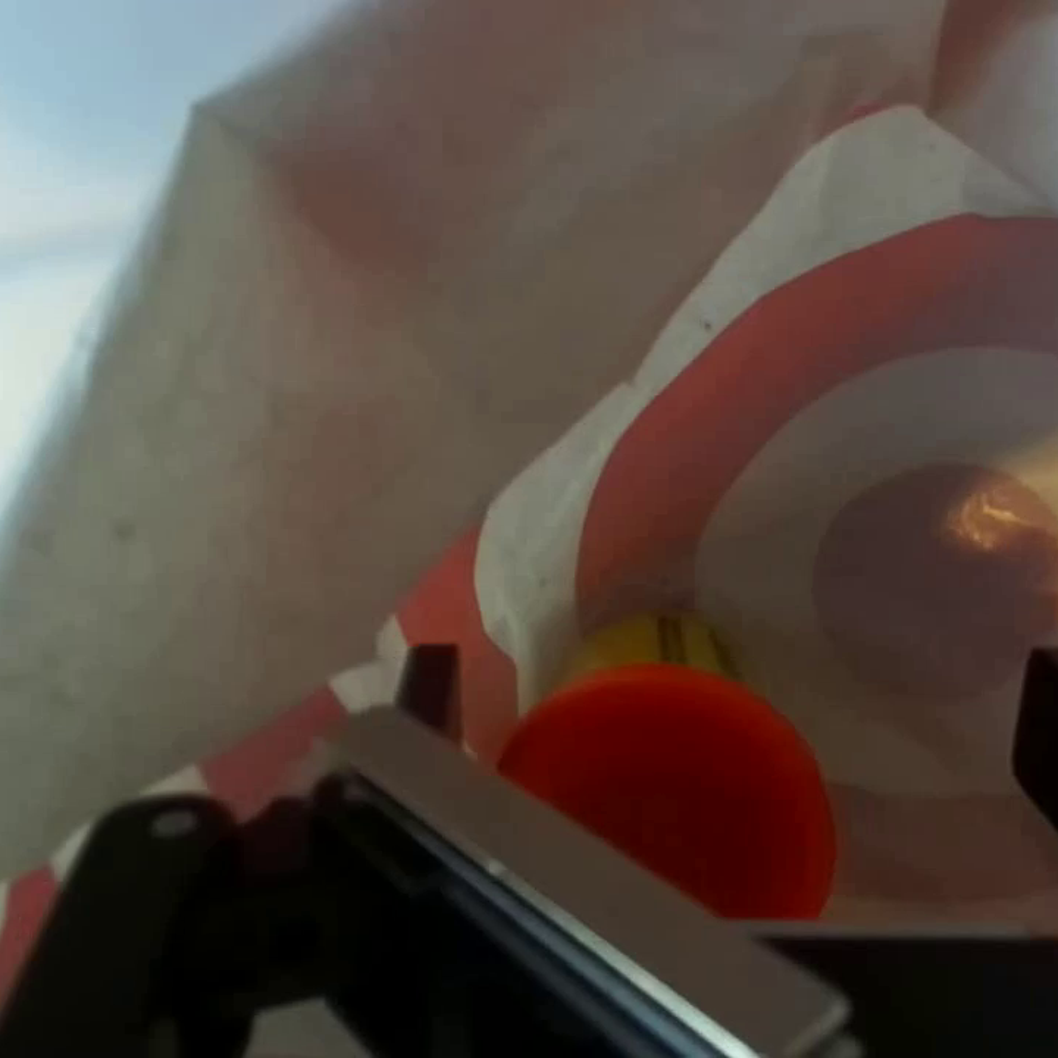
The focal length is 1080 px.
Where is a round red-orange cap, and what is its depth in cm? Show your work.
Position in the image: (689, 794)
Edge pixels: (561, 690), (834, 868)
Span in the image = √((834 − 561)² + (868 − 690)²) = 326 px
Actual span ≈ 4.5 cm
Depth = focal length × actual span ÷ span in the image = 1080 × 4.5 ÷ 326 = 14.9 cm
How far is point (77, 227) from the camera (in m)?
0.20
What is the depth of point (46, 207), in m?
0.20
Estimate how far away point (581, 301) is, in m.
0.18
